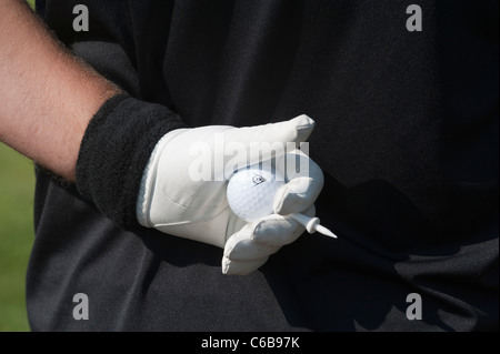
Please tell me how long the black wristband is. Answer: 86 millimetres.
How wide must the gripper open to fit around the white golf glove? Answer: 107 millimetres.
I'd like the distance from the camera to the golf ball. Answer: 745 millimetres.
